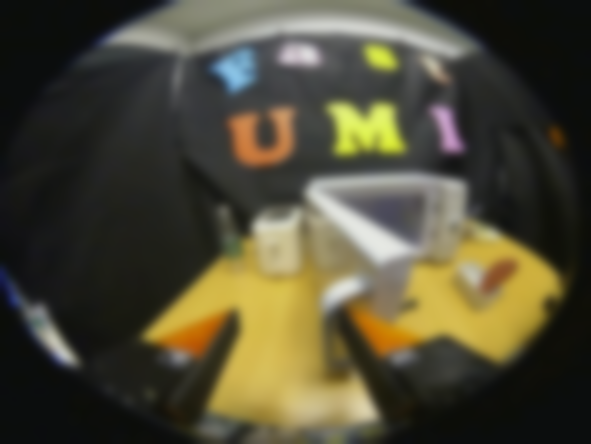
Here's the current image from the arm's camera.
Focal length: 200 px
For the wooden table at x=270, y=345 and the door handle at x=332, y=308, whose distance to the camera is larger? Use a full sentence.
Of the pair the wooden table at x=270, y=345 and the door handle at x=332, y=308, the one farther out is the wooden table.
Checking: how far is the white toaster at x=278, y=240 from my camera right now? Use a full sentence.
Seen from the camera, the white toaster at x=278, y=240 lies at a depth of 451 mm.
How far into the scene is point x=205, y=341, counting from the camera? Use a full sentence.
In camera coordinates, point x=205, y=341 has a depth of 84 mm.
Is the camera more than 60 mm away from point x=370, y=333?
Yes
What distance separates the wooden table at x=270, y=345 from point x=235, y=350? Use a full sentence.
A string stretched from the wooden table at x=270, y=345 to point x=235, y=350 would measure 63 mm.
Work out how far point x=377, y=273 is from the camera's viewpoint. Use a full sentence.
Looking through the camera, point x=377, y=273 is about 107 mm away.
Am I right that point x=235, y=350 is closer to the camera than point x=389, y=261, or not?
No
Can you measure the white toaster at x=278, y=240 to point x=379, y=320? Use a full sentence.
A straight line from the white toaster at x=278, y=240 to point x=379, y=320 would be 356 mm long.
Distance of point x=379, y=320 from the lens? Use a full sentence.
The camera sees point x=379, y=320 at a depth of 109 mm.
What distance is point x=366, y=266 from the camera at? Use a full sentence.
The distance from the camera to point x=366, y=266 is 121 mm.
